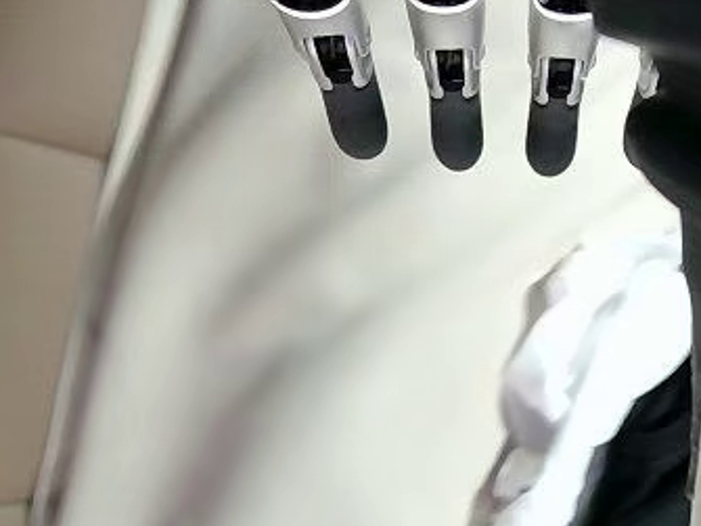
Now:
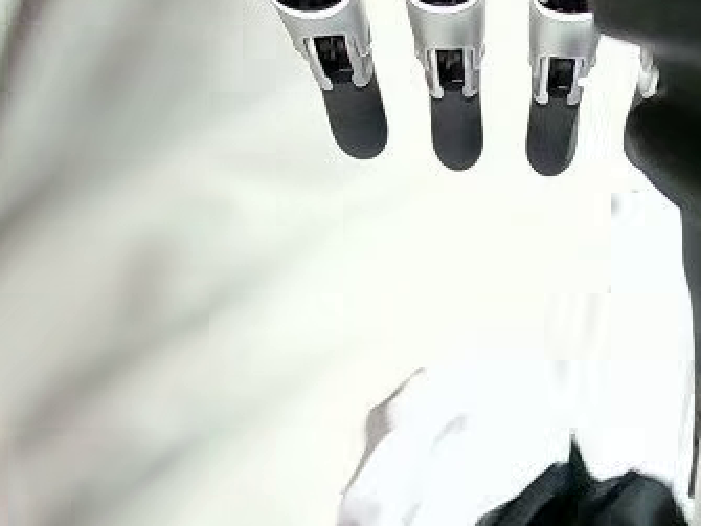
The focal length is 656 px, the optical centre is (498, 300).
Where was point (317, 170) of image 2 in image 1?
hidden
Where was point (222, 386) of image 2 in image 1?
[400, 256]
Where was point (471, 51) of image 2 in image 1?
on the gripper
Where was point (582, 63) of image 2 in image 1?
on the gripper
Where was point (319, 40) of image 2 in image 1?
on the gripper
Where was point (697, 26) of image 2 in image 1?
on the gripper
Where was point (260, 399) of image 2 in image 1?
[433, 269]
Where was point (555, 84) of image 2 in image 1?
on the gripper
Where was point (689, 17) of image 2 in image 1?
on the gripper
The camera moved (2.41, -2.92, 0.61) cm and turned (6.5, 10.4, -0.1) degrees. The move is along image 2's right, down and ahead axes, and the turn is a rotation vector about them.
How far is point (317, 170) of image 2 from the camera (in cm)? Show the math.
Same point in image 1: hidden, so can't triangulate
Estimated depth ≈ 36.1 cm
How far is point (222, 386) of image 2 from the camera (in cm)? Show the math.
Same point in image 1: (400, 256)
Lens distortion: small
Corrected for the turn = (400, 256) rotated by (-6.5, -10.4, 0.1) degrees = (274, 330)
Shift in y = 330 − 386 = -56 px
Pixels from centre = 330 − 300 = 30 px
Depth = (focal length × move down − pixels from centre × move ahead) / shift = (656 × (-2.92) − 30 × 0.61) / (-56) = (-1915.52 − 18.3) / (-56) = -1933.82 / (-56) = 34.5 cm
